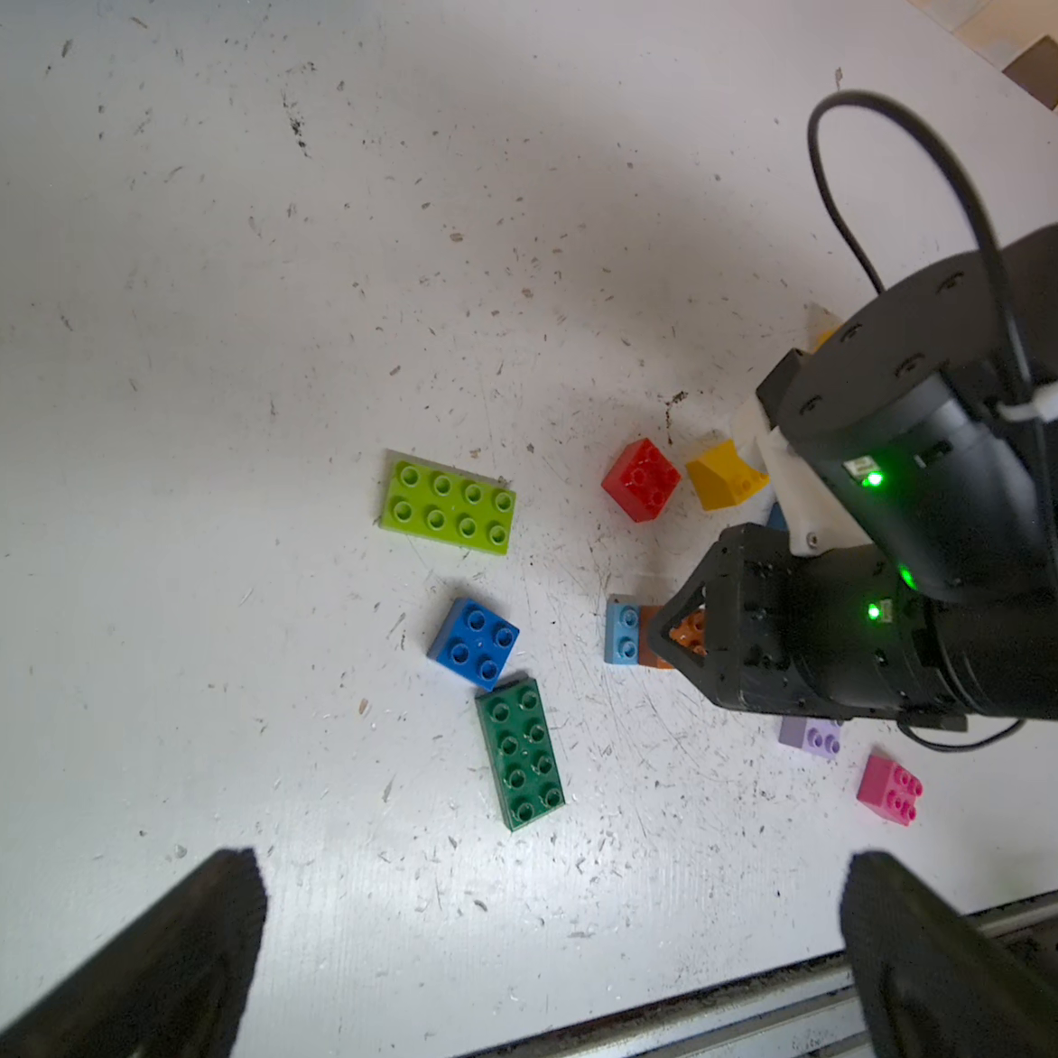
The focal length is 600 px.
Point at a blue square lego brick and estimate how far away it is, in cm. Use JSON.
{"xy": [475, 641], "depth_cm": 28.6}
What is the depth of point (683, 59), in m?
0.397
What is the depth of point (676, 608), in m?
0.301
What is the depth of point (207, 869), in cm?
8.6
